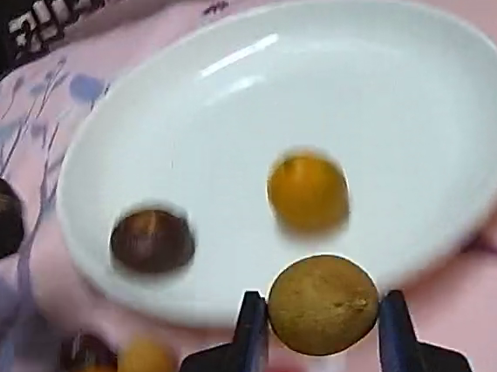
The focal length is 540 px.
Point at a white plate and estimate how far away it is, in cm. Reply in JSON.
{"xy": [405, 92], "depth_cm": 31.6}
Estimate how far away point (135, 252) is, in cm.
23.5
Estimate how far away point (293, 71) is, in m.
0.36
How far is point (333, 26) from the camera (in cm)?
36.5
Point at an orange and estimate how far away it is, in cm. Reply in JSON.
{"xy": [308, 191], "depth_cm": 23.4}
